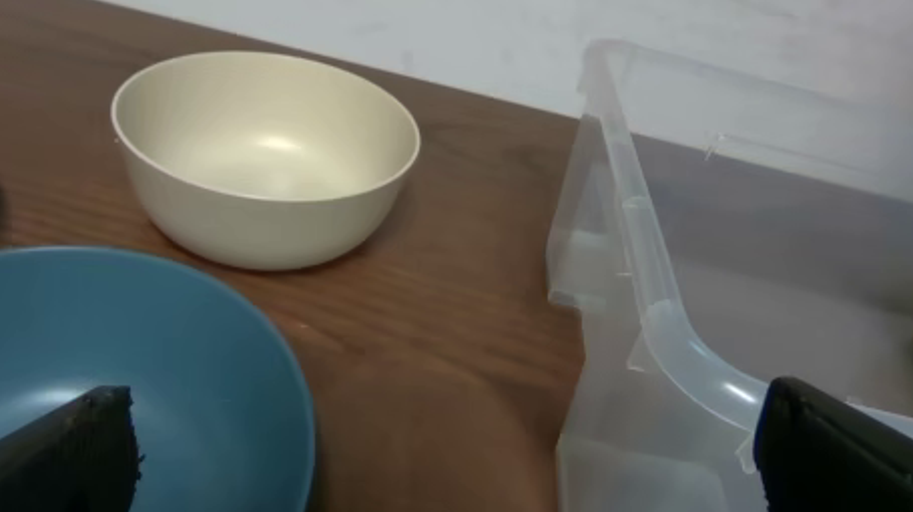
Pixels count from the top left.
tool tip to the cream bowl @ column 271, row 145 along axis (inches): 13.2
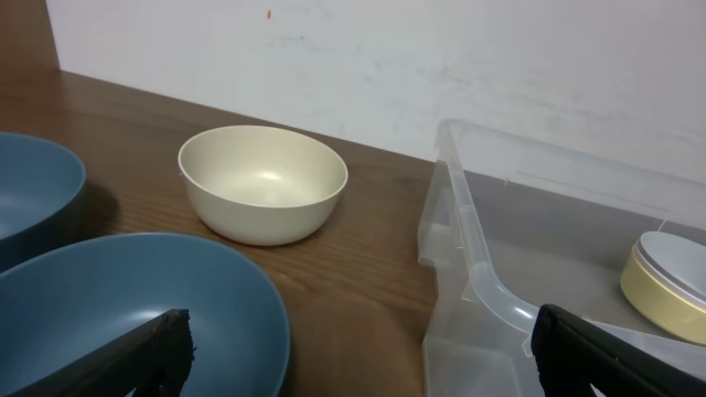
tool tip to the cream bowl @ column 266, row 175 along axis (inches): 13.2
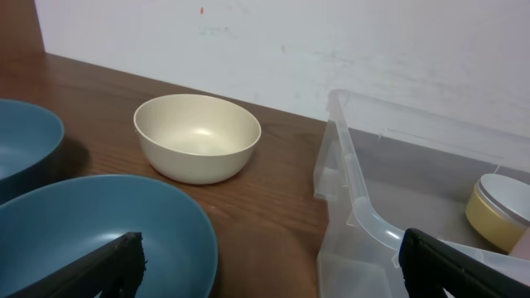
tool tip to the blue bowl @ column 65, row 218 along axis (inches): 4.4
